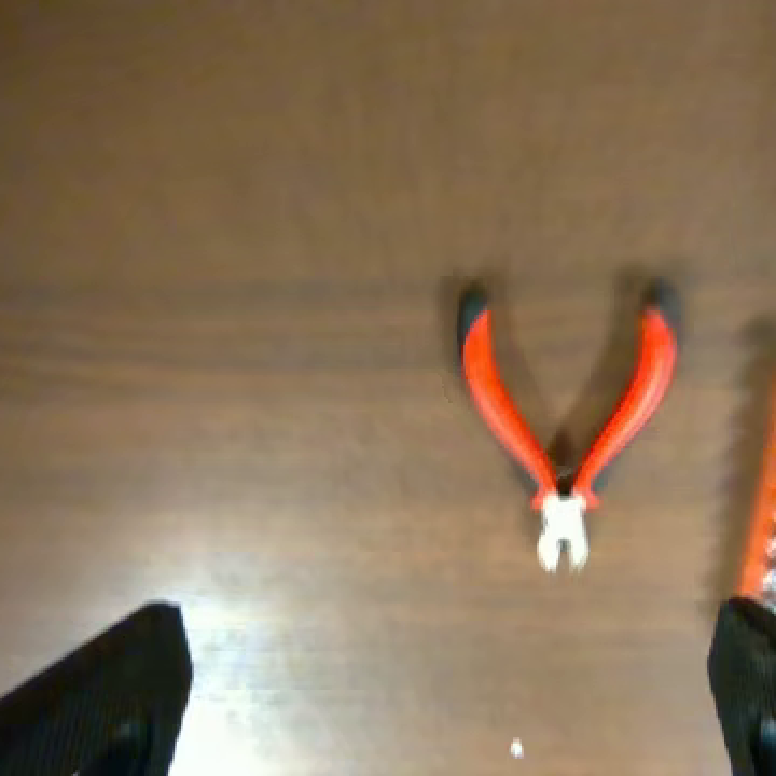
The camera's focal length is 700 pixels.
[request] Along the viewing direction, how far away is the pliers?
[reply] It's roughly 0.266 metres from the lens.
[request] Test item: indicate whether the pliers is located left or right of the gripper.
[reply] Right, as far as I can tell.
